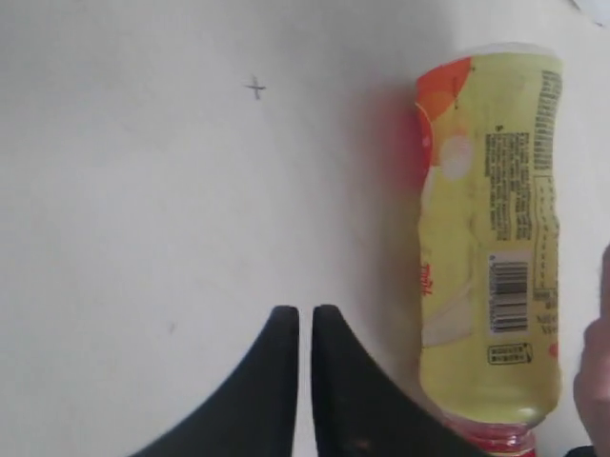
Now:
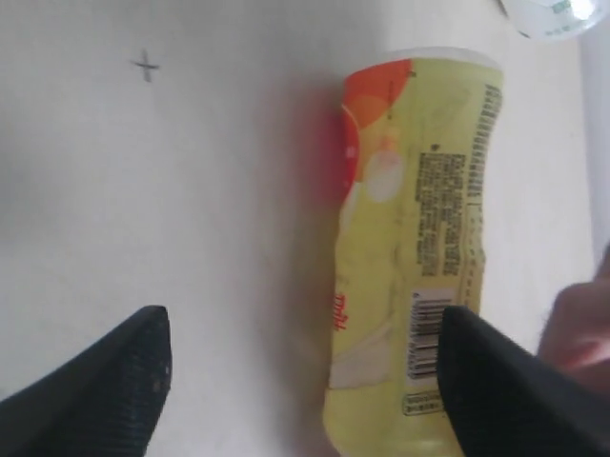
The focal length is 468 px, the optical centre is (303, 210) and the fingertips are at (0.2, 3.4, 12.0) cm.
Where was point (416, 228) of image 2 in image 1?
[487, 200]
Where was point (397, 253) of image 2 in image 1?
[472, 223]
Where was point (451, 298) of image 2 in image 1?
[526, 261]
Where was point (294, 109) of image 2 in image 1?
[373, 110]
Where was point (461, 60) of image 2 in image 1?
[517, 52]
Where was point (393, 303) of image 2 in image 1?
[471, 266]
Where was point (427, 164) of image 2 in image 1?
[493, 143]
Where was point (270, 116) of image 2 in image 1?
[353, 118]
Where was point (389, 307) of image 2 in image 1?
[468, 271]
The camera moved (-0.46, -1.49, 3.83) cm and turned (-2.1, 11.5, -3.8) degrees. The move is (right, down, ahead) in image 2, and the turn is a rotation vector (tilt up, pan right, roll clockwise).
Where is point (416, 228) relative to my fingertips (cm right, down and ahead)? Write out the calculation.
Same point in image 1: (487, 200)
Lens distortion: small
Without the rotation = (487, 200) rotated by (2.1, -11.5, 3.8) degrees = (386, 192)
Parallax in y = 192 − 228 = -36 px
Pixels from centre = 192 − 210 = -18 px
Depth = (focal length × move down − pixels from centre × move ahead) / parallax = (468 × (-1.49) − (-18) × 3.83) / (-36) = (-697.32 − (-68.94)) / (-36) = -628.38 / (-36) = 17.5 cm
Right of the camera = (x − centre x) × depth / focal length = (416 − 303) × 17.5 / 468 = 4.2 cm
Down from the camera = (y − centre y) × depth / focal length = (228 − 210) × 17.5 / 468 = 0.7 cm
Offset = (right, down, depth) − fingertips = (4.2, 0.7, 17.5) − (0.2, 3.4, 12.0) = (4.0, -2.7, 5.5) cm
Would closing now pinch that exact spot? no
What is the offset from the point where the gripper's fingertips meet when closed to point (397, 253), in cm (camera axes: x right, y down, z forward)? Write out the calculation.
Same point in image 1: (472, 223)
Lens distortion: small
Without the rotation = (472, 223) rotated by (2.1, -11.5, 3.8) degrees = (371, 213)
Parallax in y = 213 − 253 = -40 px
Pixels from centre = 213 − 210 = 3 px
Depth = (focal length × move down − pixels from centre × move ahead) / parallax = (468 × (-1.49) − 3 × 3.83) / (-40) = (-697.32 − 11.49) / (-40) = -708.81 / (-40) = 17.7 cm
Right of the camera = (x − centre x) × depth / focal length = (397 − 303) × 17.7 / 468 = 3.6 cm
Down from the camera = (y − centre y) × depth / focal length = (253 − 210) × 17.7 / 468 = 1.6 cm
Offset = (right, down, depth) − fingertips = (3.6, 1.6, 17.7) − (0.2, 3.4, 12.0) = (3.4, -1.8, 5.7) cm
Would closing now pinch that exact spot? no
